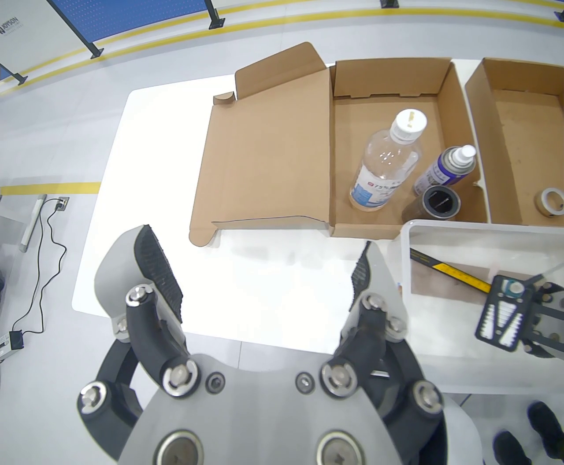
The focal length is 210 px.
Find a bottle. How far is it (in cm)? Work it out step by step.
Position in the image: (392, 152)
Edges: (365, 149), (412, 169)
Apparent size = √((412 - 365)² + (169 - 149)²) = 51 px
Actual size ≈ 6.1 cm
Depth = focal length × actual size / apparent size = 210 × 6.1 / 51 = 25.1 cm
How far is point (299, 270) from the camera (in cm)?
37.2
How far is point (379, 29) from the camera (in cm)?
142.2
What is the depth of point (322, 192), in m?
0.33
